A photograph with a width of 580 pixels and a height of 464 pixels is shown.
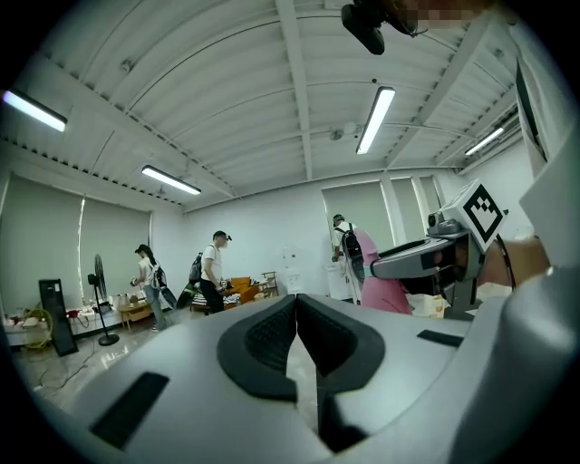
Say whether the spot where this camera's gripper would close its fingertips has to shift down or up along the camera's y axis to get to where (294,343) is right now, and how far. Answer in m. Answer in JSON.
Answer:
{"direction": "down", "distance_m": 1.407}

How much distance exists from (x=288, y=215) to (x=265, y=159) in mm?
1325

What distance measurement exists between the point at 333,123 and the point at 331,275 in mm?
2443

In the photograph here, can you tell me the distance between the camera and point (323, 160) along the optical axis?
8.271 ft

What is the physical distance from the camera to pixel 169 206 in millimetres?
2946

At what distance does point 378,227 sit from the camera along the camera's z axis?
9.484 feet

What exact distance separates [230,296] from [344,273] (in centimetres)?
228.7

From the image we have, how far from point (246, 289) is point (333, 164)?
10.329 feet

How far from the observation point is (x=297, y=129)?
165.5 centimetres

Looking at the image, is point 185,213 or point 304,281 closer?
point 304,281

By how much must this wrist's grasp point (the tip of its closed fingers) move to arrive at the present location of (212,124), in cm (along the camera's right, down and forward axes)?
(-98.5, -137.2, 119.8)

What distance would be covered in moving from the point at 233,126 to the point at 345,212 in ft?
8.90

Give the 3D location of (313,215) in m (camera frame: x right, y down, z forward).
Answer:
(0.500, -0.337, 3.040)

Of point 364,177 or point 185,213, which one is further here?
point 185,213

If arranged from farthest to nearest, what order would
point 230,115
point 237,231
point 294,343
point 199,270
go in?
point 237,231
point 199,270
point 294,343
point 230,115

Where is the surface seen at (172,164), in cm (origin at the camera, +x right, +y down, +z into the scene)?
(-178.7, -99.4, 155.7)

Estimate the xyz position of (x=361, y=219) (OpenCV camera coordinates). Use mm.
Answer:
(1626, -240, 2953)

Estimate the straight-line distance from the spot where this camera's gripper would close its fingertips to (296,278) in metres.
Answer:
2.50

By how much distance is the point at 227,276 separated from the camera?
3.11 m

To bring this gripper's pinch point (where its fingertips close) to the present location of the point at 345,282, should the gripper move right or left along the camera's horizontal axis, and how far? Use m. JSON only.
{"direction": "right", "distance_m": 0.990}

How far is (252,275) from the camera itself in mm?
3033

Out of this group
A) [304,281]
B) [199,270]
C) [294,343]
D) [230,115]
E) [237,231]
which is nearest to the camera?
[230,115]

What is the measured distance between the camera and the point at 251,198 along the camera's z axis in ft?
10.71

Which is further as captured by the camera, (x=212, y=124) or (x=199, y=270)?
(x=199, y=270)

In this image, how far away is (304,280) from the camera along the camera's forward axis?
2869 millimetres

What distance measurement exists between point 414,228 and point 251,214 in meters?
4.06

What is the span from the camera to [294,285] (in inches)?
95.58
